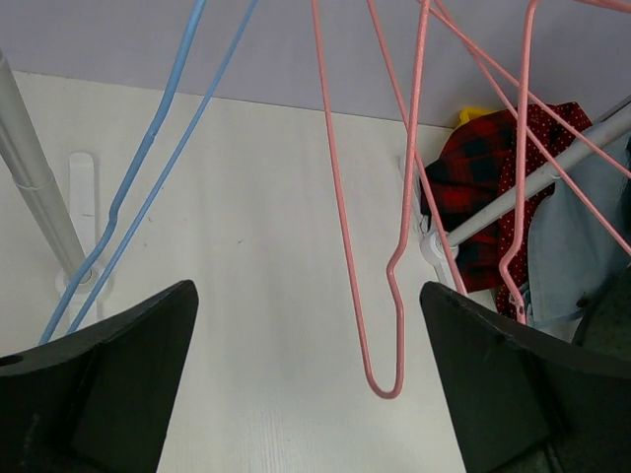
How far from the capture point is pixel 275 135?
665 millimetres

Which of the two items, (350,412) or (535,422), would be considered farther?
(350,412)

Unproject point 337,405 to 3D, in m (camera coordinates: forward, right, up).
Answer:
(0.512, 0.028, -0.221)

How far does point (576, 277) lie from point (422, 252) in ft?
0.747

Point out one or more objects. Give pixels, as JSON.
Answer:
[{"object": "pink hanger", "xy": [385, 297]}, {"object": "blue hanger", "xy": [149, 177]}]

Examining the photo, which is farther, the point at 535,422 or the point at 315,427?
the point at 315,427

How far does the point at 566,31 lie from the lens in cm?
61.3

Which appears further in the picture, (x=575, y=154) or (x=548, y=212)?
(x=548, y=212)

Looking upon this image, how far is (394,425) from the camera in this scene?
0.525 m

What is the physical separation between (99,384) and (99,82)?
662mm

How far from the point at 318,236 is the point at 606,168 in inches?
16.56

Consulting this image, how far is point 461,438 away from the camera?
11.3 cm

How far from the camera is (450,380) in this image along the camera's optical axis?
12.1 centimetres

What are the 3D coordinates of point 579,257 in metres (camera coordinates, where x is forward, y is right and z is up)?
(0.565, 0.390, -0.026)

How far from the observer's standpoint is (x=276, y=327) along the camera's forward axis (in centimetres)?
53.0

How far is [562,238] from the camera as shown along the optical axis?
56.8 centimetres

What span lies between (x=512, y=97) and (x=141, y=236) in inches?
28.14

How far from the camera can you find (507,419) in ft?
0.281
